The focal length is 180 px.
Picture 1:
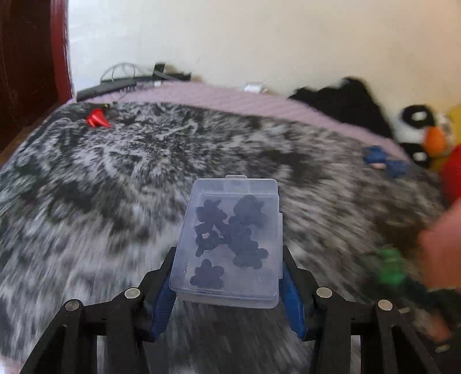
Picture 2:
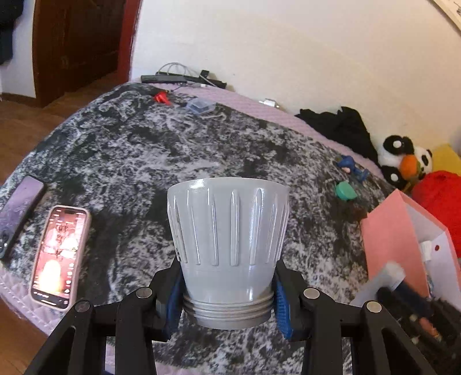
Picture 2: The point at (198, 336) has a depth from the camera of 7 inches.
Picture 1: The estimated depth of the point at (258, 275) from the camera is 3 inches.
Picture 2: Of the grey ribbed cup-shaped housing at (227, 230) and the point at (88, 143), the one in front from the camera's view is the grey ribbed cup-shaped housing at (227, 230).
